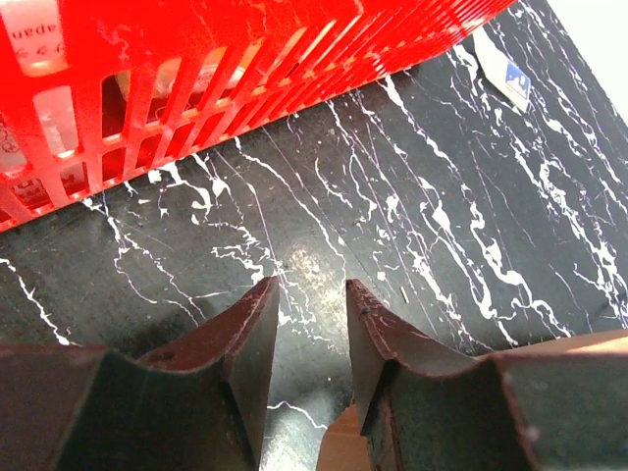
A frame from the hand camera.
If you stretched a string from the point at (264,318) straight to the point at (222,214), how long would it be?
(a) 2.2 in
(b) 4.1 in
b
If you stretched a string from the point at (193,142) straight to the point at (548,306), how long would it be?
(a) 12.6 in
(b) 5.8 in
a
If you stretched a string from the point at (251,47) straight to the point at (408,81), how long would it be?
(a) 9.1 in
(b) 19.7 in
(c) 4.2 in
a
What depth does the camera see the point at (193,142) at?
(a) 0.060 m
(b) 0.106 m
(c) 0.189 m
c
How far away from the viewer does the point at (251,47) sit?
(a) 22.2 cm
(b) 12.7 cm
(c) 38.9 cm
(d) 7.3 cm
b
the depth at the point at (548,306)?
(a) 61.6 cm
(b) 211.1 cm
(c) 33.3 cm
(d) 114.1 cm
c
